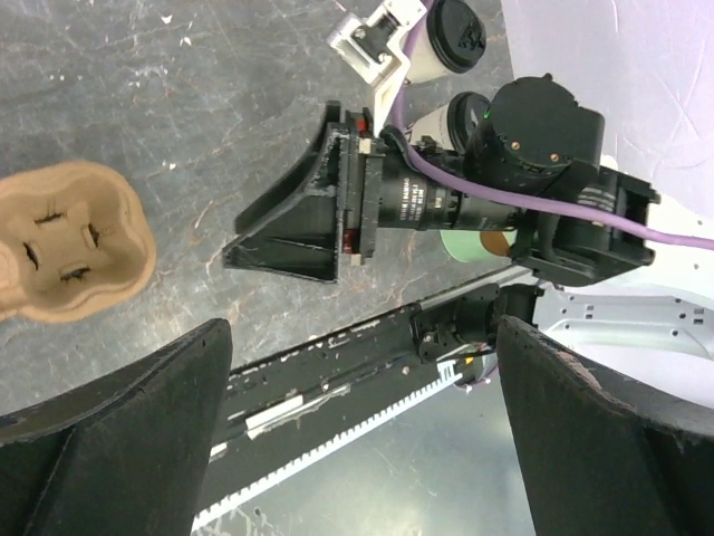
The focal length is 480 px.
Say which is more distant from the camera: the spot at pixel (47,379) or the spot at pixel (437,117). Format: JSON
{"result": "spot at pixel (437,117)"}
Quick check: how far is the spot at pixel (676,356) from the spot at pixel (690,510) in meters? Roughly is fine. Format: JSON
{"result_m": 0.88}
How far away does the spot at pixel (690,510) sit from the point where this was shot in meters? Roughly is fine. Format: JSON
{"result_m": 0.06}
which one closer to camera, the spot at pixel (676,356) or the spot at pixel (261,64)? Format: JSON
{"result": "spot at pixel (261,64)"}
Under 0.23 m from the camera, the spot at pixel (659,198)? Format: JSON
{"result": false}
